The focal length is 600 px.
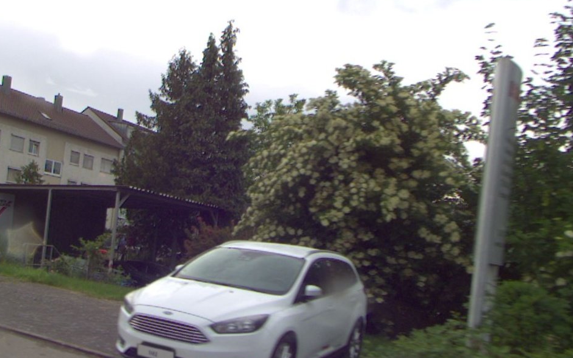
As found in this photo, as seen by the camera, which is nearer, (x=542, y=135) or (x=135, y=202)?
(x=542, y=135)

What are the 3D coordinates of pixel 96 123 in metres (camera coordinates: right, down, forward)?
(-20.19, -5.73, 62.51)

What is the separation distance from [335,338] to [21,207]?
23.3 metres

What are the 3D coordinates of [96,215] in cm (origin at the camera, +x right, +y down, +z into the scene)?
(-1032, 187, 3158)

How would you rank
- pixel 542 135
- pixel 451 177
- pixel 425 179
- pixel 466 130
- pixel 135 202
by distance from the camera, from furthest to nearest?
pixel 135 202 → pixel 466 130 → pixel 425 179 → pixel 451 177 → pixel 542 135

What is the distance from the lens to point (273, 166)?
12.6 metres

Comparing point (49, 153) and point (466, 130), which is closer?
point (466, 130)

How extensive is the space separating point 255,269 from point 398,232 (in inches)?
179

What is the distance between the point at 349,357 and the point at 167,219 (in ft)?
81.7

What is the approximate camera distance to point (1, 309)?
8386 mm

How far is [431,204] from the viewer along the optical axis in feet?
38.3

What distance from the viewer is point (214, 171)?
98.8 feet

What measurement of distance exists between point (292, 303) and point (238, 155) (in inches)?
952

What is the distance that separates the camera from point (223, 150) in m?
30.1

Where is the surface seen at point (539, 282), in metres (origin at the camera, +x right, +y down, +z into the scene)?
(3.55, 1.43, 9.07)

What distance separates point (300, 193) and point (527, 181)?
406 centimetres

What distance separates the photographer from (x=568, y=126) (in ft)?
31.6

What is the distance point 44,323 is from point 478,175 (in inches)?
328

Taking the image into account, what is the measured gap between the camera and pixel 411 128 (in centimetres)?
1200

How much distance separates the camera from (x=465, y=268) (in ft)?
35.3

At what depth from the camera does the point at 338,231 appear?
37.8 feet

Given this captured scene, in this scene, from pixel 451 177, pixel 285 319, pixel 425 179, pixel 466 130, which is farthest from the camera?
pixel 466 130

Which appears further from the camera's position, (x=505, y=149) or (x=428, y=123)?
(x=428, y=123)
